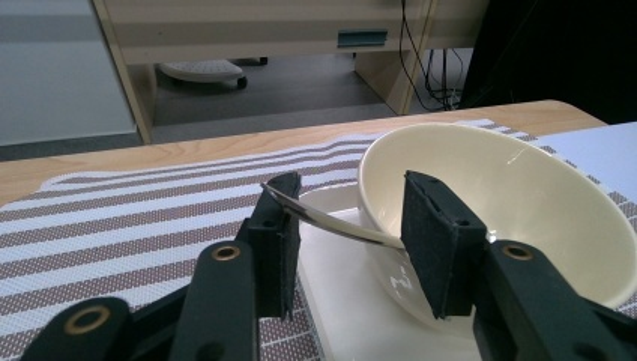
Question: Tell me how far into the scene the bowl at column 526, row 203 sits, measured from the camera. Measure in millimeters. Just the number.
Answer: 188

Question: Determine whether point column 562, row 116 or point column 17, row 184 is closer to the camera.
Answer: point column 17, row 184

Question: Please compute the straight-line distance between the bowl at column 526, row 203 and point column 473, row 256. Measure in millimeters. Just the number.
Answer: 143

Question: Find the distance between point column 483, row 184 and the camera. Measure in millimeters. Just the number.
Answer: 199

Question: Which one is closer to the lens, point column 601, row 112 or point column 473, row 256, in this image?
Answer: point column 473, row 256

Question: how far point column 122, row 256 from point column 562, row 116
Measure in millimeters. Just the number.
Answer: 492

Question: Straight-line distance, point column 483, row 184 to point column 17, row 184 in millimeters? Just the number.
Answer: 344

